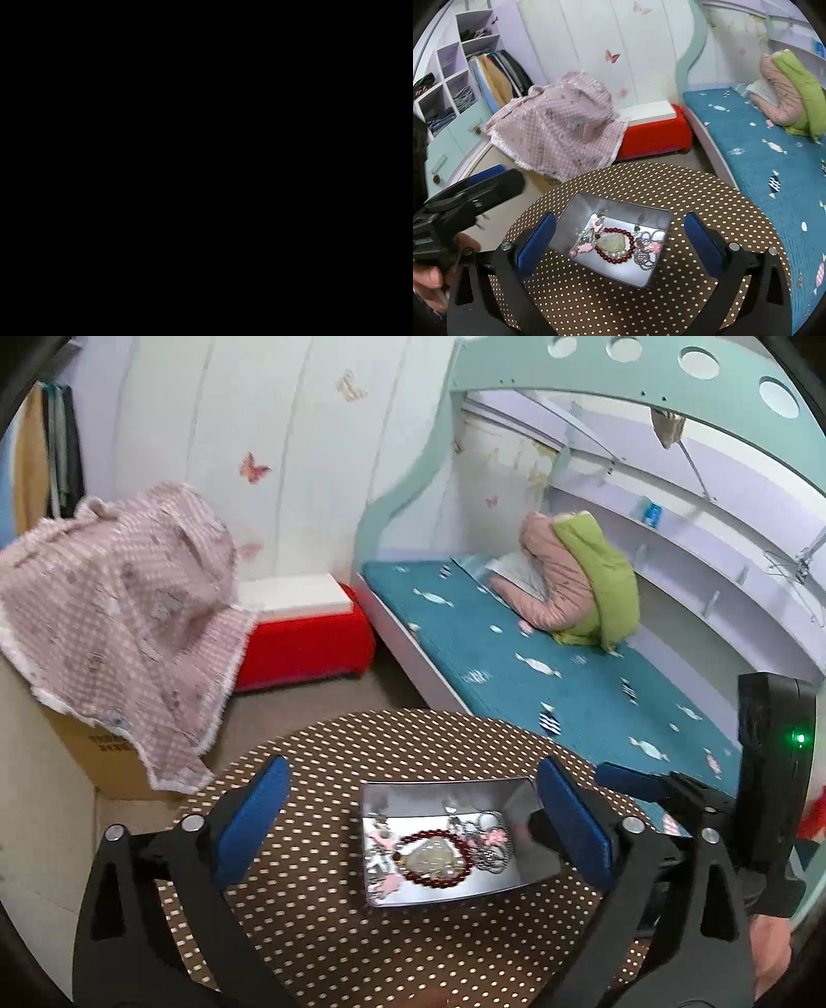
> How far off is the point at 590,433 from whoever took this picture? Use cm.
100.7 cm
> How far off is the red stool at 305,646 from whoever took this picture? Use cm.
118.3 cm
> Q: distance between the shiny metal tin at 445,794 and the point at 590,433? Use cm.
164.1 cm
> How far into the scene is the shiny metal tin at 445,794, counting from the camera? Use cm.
24.3 cm
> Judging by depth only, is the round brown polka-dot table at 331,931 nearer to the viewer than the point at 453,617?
yes
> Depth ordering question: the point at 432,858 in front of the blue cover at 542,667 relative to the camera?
yes
